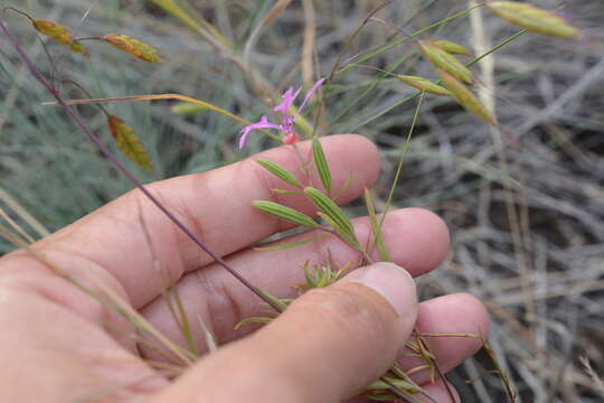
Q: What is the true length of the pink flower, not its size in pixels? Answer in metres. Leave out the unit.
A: 0.021
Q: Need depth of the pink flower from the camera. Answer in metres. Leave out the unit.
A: 0.162
